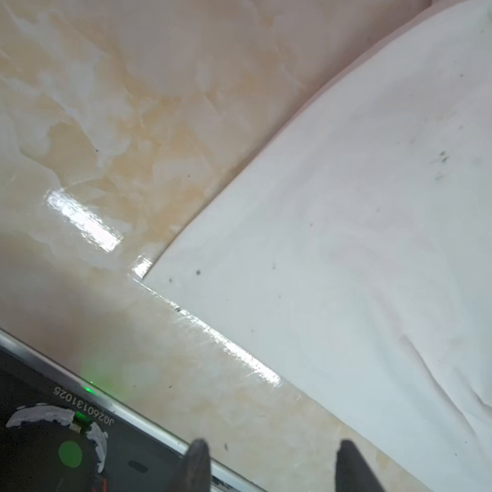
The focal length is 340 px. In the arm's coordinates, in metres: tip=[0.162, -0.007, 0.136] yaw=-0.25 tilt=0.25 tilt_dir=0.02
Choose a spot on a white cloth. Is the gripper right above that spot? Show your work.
White cloth: at (484, 252)
Spot straight below the gripper: (217, 267)
Offset right in the image ≈ 0.198 m
Offset up in the image ≈ -0.007 m (measured parallel to the ground, though from here the point appears above the landing spot)
Image right, in the arm's axes = (cos(yaw), sin(yaw)) = (cos(-0.25), sin(-0.25)) = (0.969, -0.247)
Image up, in the arm's axes = (-sin(yaw), cos(yaw)) = (0.247, 0.969)
Move = offset right · image right + offset up · image up = 0.198 · (0.969, -0.247) + (-0.007) · (0.247, 0.969) = (0.190, -0.056) m
Target = tip + move = (0.162, -0.007) + (0.190, -0.056) = (0.352, -0.063) m
Distance to move = √(0.190² + (-0.056)²) = 0.198 m
Lined up (within 0.02 m)? 0.198 ≥ 0.02, so no
